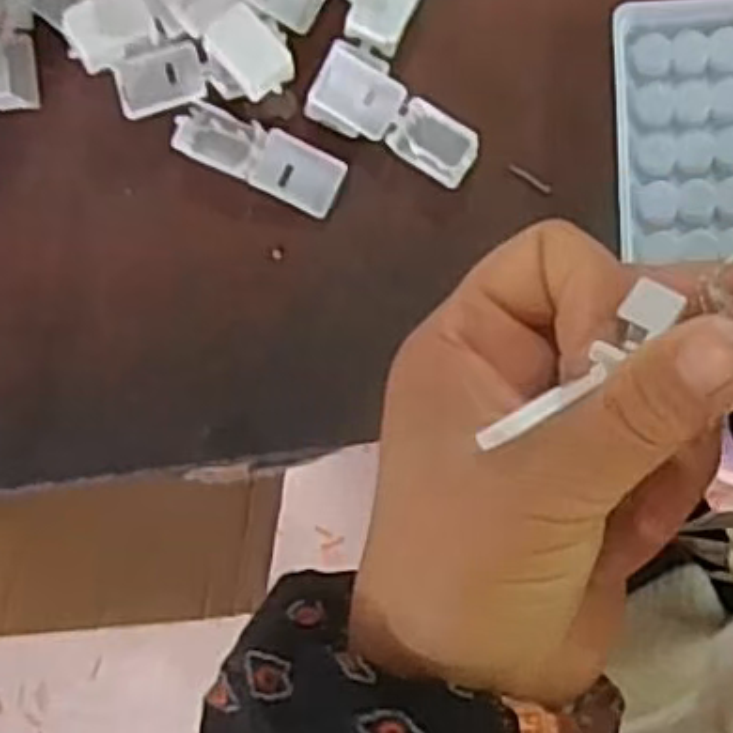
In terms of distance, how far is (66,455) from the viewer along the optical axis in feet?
1.243

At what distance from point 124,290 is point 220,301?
0.034m

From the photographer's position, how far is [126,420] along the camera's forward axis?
1.229ft

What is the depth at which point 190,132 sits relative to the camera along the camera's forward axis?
0.366 meters

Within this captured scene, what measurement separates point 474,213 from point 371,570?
143 millimetres

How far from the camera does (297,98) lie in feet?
1.193

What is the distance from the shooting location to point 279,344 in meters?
0.364

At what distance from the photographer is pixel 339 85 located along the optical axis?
0.355 m

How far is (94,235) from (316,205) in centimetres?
7.8

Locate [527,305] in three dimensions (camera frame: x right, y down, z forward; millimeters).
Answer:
(38, -14, 253)

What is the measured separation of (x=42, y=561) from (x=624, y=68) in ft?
2.363

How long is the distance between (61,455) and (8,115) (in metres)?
0.117

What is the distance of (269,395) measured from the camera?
0.364 meters

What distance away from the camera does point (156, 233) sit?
0.375 meters

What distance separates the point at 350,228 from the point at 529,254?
4.52 inches

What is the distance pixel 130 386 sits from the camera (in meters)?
0.375

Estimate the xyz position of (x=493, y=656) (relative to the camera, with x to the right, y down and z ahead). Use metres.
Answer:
(0.028, 0.064, 0.242)

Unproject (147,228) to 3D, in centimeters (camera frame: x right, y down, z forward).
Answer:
(-7.2, -4.6, 37.6)
